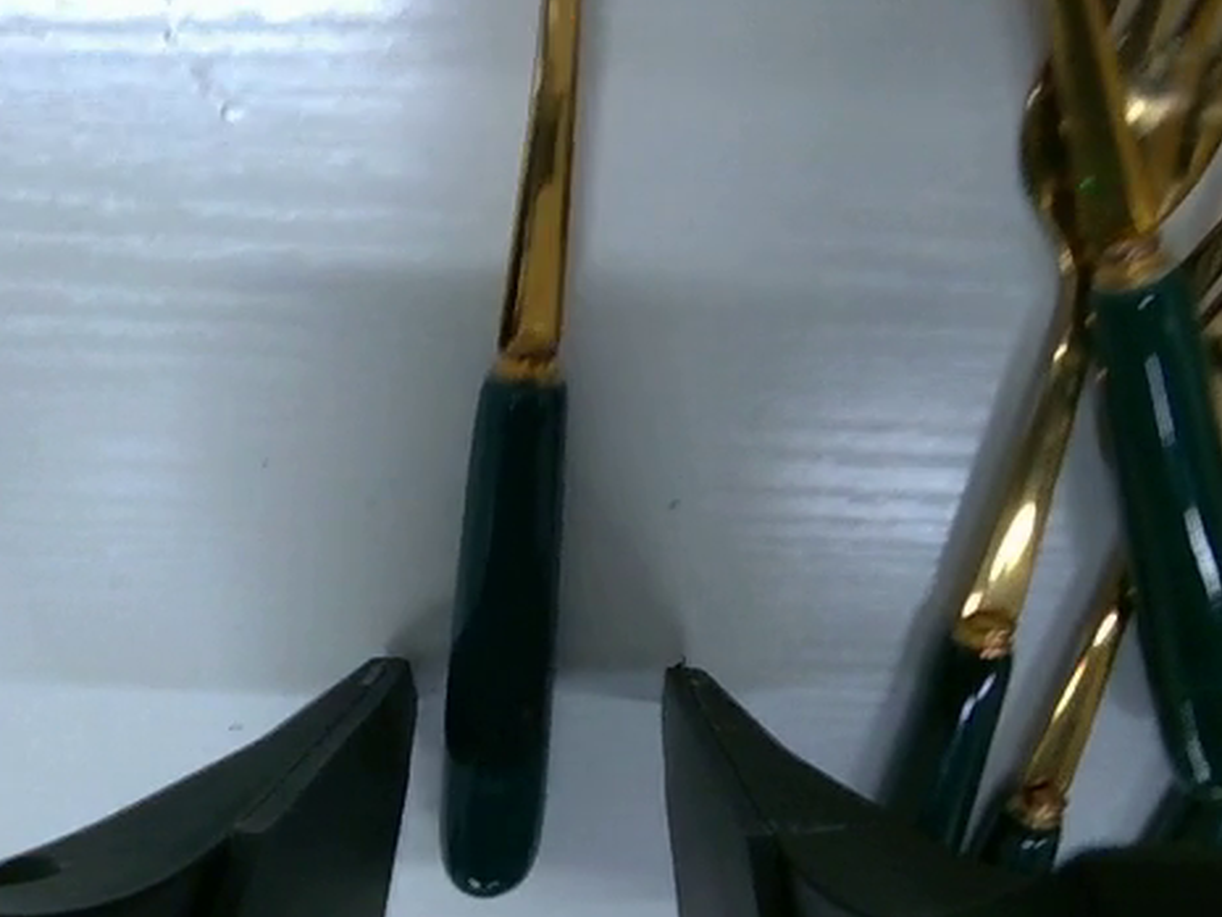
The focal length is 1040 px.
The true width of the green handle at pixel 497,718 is 0.013 m.
